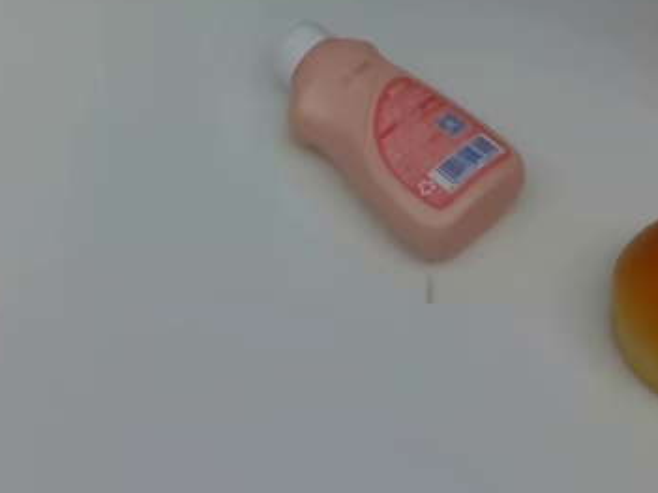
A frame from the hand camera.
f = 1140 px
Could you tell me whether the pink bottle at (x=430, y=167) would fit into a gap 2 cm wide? no
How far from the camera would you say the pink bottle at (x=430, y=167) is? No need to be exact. 41 cm
